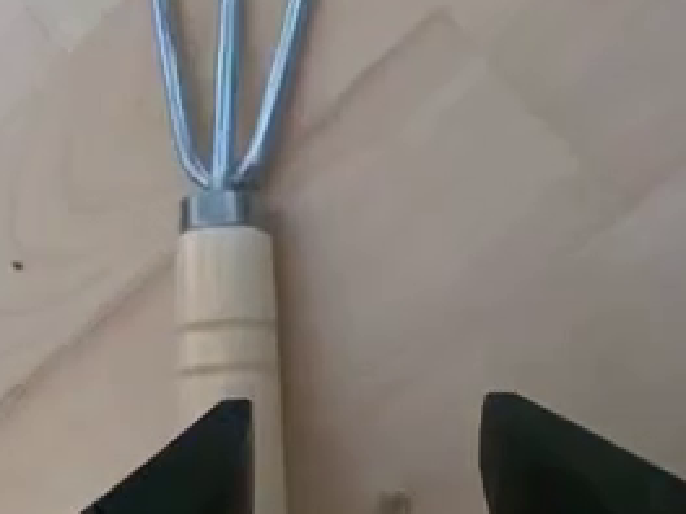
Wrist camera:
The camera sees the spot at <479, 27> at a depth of 143 mm.
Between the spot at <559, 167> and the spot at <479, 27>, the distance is 28 mm.
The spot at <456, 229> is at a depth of 138 mm.
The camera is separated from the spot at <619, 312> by 129 mm.
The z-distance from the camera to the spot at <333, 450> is 138 mm.
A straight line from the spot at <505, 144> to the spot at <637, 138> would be 20 mm long.
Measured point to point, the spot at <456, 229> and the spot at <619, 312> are 28 mm apart.
